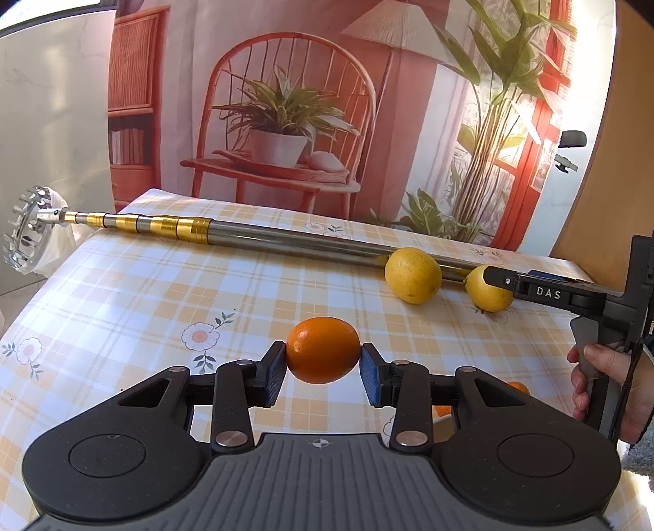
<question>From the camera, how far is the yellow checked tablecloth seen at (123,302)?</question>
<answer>From the lens, the yellow checked tablecloth seen at (123,302) is about 24.0 cm away.</answer>
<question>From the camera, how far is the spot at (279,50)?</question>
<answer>From the lens, the spot at (279,50) is about 53.9 cm away.</answer>
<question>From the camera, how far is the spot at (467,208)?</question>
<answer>From the lens, the spot at (467,208) is about 71.5 cm away.</answer>
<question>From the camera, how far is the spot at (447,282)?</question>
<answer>From the lens, the spot at (447,282) is about 36.0 cm away.</answer>
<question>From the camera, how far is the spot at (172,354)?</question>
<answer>From the lens, the spot at (172,354) is about 21.0 cm away.</answer>
